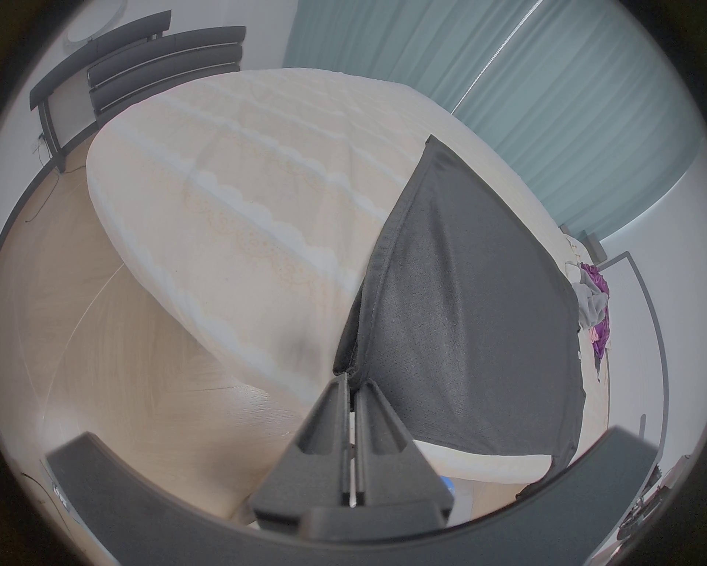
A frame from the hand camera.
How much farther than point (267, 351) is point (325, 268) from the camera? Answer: Something like 24 mm.
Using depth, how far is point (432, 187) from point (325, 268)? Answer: Somewhere around 184 mm.
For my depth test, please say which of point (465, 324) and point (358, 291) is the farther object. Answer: Point (465, 324) is the more distant one.
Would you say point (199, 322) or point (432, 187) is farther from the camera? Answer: Point (432, 187) is the farther one.
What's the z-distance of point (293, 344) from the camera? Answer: Roughly 105 mm.
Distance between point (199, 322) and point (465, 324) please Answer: 204 mm or so.
